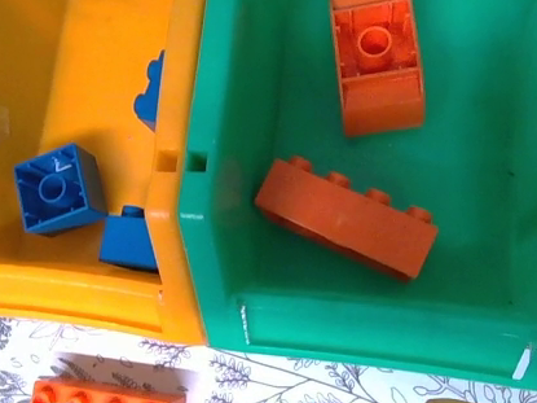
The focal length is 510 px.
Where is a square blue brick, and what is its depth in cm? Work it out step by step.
Location: (58, 182)
Edge pixels: (20, 199), (99, 179)
Span in pixels = sqrt((99 - 20)^2 + (199 - 179)^2) = 81 px
Actual span: about 3.5 cm
Distance from the camera = focal length * actual span / span in pixels = 510 * 3.5 / 81 = 22.0 cm
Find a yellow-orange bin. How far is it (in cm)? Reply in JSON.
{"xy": [36, 22], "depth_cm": 24.4}
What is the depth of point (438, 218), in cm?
20.3
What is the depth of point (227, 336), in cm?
18.0
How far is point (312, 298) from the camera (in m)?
0.168
